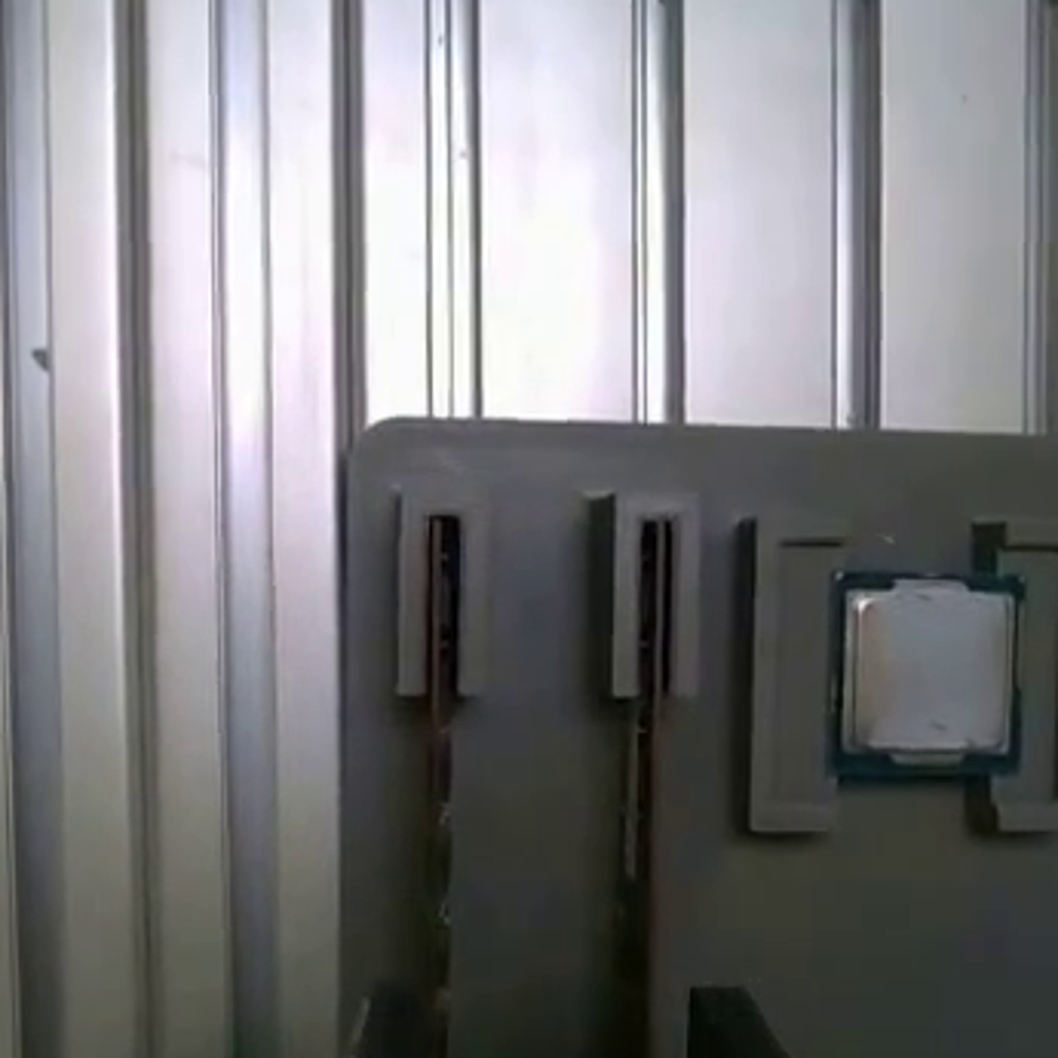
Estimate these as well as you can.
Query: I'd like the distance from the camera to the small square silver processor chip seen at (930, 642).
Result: around 218mm
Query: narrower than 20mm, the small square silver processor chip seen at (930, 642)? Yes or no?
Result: no
